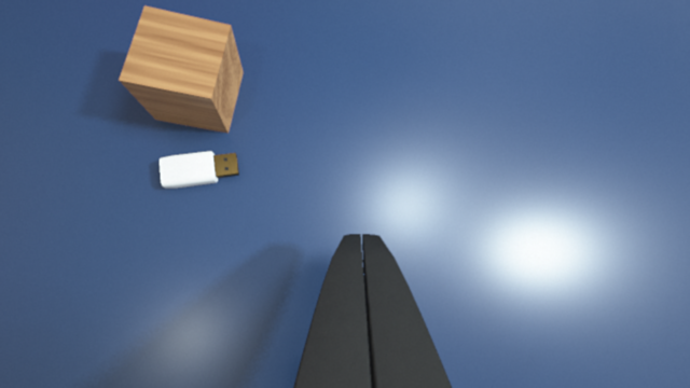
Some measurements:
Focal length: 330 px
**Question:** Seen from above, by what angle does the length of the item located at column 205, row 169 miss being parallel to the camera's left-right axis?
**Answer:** 11 deg.

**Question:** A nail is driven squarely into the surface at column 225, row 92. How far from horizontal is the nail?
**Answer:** 0 deg.

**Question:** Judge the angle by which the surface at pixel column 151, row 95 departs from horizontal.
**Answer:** 90 deg.

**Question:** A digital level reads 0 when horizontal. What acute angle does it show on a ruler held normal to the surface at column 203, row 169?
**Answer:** 90 deg.

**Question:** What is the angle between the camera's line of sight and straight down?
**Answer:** 15 deg.

